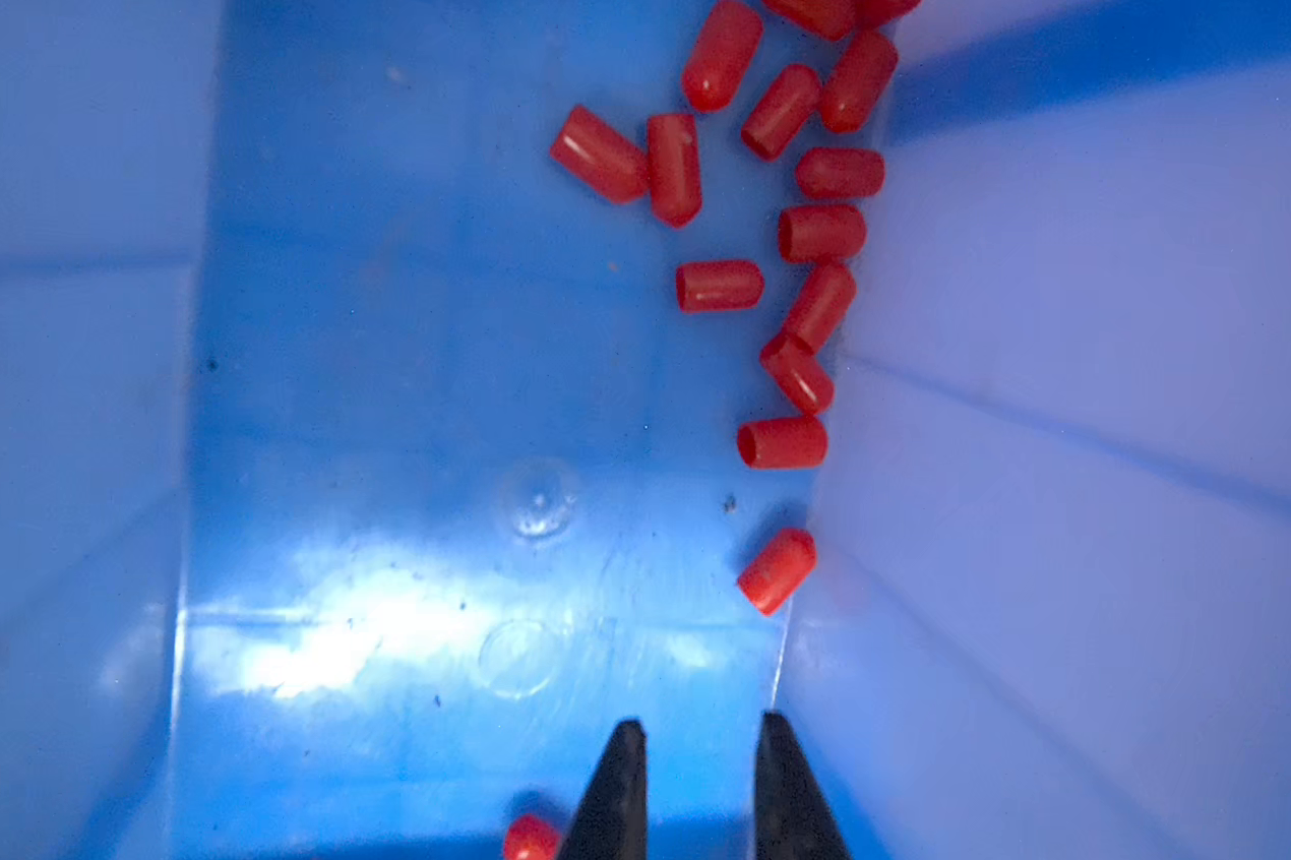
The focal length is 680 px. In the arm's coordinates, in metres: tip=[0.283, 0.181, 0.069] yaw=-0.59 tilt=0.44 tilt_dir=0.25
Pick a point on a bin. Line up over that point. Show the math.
Bin: at (269, 499)
Spot straight below the gripper: (712, 753)
Error right in the image ≈ -0.072 m
Error up in the image ≈ 0.018 m
Image right, in the arm's axes = (cos(yaw), sin(yaw)) = (cos(-0.59), sin(-0.59)) = (0.831, -0.556)
Image up, in the arm's axes = (-sin(yaw), cos(yaw)) = (0.556, 0.831)
Move = error right × image right + error up × image up = -0.072 × (0.831, -0.556) + 0.018 × (0.556, 0.831) = (-0.050, 0.055) m
Target = tip + move = (0.283, 0.181) + (-0.050, 0.055) = (0.233, 0.236) m
Length of the move = √((-0.050)² + 0.055²) = 0.074 m
Lined up to begin with (within 0.02 m)? 0.074 ≥ 0.02, so no
